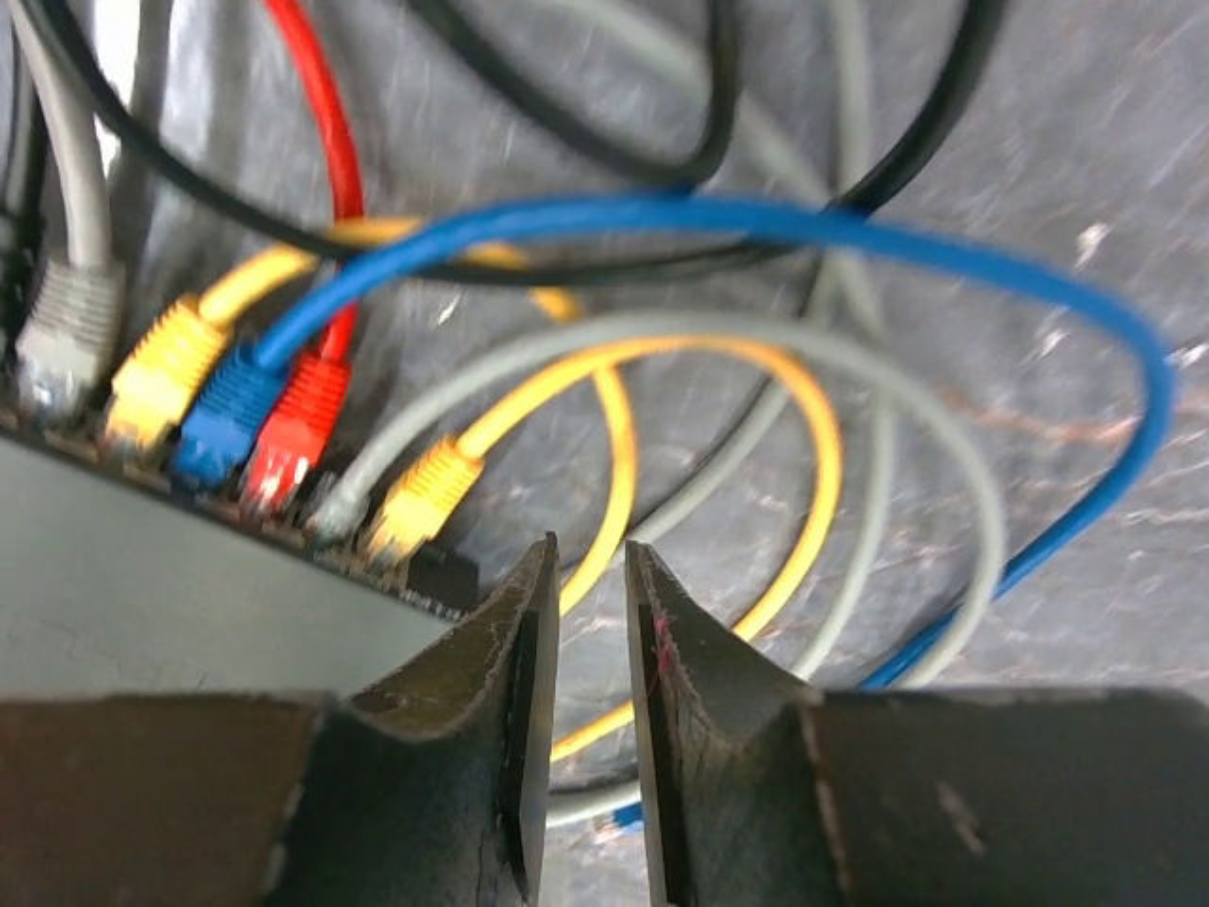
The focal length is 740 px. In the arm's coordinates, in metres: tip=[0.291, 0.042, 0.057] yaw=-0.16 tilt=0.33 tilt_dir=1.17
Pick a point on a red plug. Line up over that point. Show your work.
Red plug: pixel (291, 443)
Spot straight below the gripper: (577, 441)
Error right in the picture ≈ -0.062 m
Error up in the picture ≈ 0.017 m
Picture right, in the arm's axes = (cos(yaw), sin(yaw)) = (cos(-0.16), sin(-0.16)) = (0.987, -0.159)
Picture up, in the arm's axes = (-sin(yaw), cos(yaw)) = (0.159, 0.987)
Move = error right · picture right + error up · picture up = -0.062 · (0.987, -0.159) + 0.017 · (0.159, 0.987) = (-0.058, 0.027) m
New position = tip + move = (0.291, 0.042) + (-0.058, 0.027) = (0.233, 0.069) m
Length of the move = √((-0.058)² + 0.027²) = 0.064 m
Lined up already (within 0.02 m)? 0.064 ≥ 0.02, so no
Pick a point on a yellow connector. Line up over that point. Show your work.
Yellow connector: pixel (418, 505)
Spot straight below the gripper: (577, 441)
Error right in the picture ≈ -0.036 m
Error up in the picture ≈ 0.000 m
Picture right, in the arm's axes = (cos(yaw), sin(yaw)) = (cos(-0.16), sin(-0.16)) = (0.987, -0.159)
Picture up, in the arm's axes = (-sin(yaw), cos(yaw)) = (0.159, 0.987)
Move = error right · picture right + error up · picture up = -0.036 · (0.987, -0.159) + 0.000 · (0.159, 0.987) = (-0.036, 0.006) m
New position = tip + move = (0.291, 0.042) + (-0.036, 0.006) = (0.255, 0.048) m
Length of the move = √((-0.036)² + 0.006²) = 0.036 m
Lined up already (within 0.02 m)? 0.036 ≥ 0.02, so no
